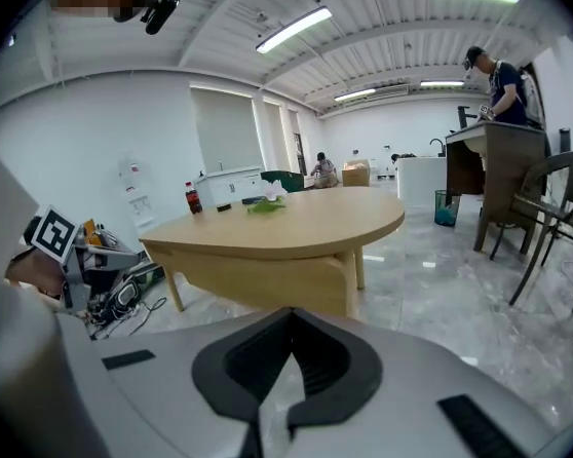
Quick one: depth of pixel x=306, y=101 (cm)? 400.4 centimetres.
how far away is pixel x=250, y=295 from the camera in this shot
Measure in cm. 24.1 centimetres.
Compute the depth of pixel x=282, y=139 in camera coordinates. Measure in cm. 402.7 centimetres.
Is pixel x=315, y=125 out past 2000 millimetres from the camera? Yes.
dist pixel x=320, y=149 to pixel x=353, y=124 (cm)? 140.5 centimetres.
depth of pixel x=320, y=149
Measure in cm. 514.8 centimetres.
